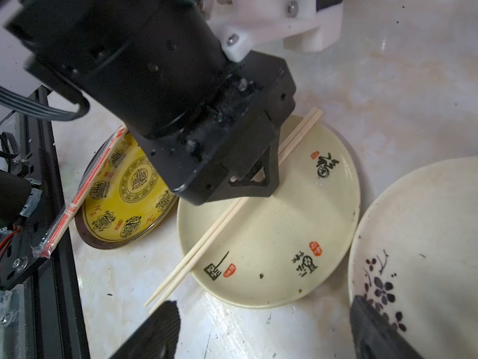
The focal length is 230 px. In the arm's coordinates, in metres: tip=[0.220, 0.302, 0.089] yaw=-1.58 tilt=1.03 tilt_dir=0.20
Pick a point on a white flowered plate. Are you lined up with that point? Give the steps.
White flowered plate: pixel (442, 232)
Going straight down, the gripper lands at: (301, 318)
Offset right in the image ≈ 0.097 m
Offset up in the image ≈ 0.045 m
Image right, in the arm's axes = (cos(yaw), sin(yaw)) = (cos(-1.58), sin(-1.58)) = (-0.009, -1.000)
Image up, in the arm's axes = (-sin(yaw), cos(yaw)) = (1.000, -0.009)
Move = offset right · image right + offset up · image up = 0.097 · (-0.009, -1.000) + 0.045 · (1.000, -0.009) = (0.044, -0.097) m
New position = tip + move = (0.220, 0.302) + (0.044, -0.097) = (0.264, 0.205) m
Distance to move = √(0.044² + (-0.097)²) = 0.107 m
Lined up (within 0.02 m)? 0.107 ≥ 0.02, so no
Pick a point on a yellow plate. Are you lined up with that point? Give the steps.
Yellow plate: pixel (126, 210)
Going straight down, the gripper lands at: (301, 318)
Offset right in the image ≈ -0.182 m
Offset up in the image ≈ 0.094 m
Image right, in the arm's axes = (cos(yaw), sin(yaw)) = (cos(-1.58), sin(-1.58)) = (-0.009, -1.000)
Image up, in the arm's axes = (-sin(yaw), cos(yaw)) = (1.000, -0.009)
Move = offset right · image right + offset up · image up = -0.182 · (-0.009, -1.000) + 0.094 · (1.000, -0.009) = (0.096, 0.181) m
New position = tip + move = (0.220, 0.302) + (0.096, 0.181) = (0.316, 0.483) m
Distance to move = √(0.096² + 0.181²) = 0.205 m
Lined up (within 0.02 m)? 0.205 ≥ 0.02, so no
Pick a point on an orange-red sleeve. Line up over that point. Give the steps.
Orange-red sleeve: pixel (78, 199)
Going straight down, the gripper lands at: (301, 318)
Offset right in the image ≈ -0.232 m
Offset up in the image ≈ 0.104 m
Image right, in the arm's axes = (cos(yaw), sin(yaw)) = (cos(-1.58), sin(-1.58)) = (-0.009, -1.000)
Image up, in the arm's axes = (-sin(yaw), cos(yaw)) = (1.000, -0.009)
Move = offset right · image right + offset up · image up = -0.232 · (-0.009, -1.000) + 0.104 · (1.000, -0.009) = (0.106, 0.231) m
New position = tip + move = (0.220, 0.302) + (0.106, 0.231) = (0.326, 0.533) m
Distance to move = √(0.106² + 0.231²) = 0.254 m
Lined up already (within 0.02 m)? 0.254 ≥ 0.02, so no
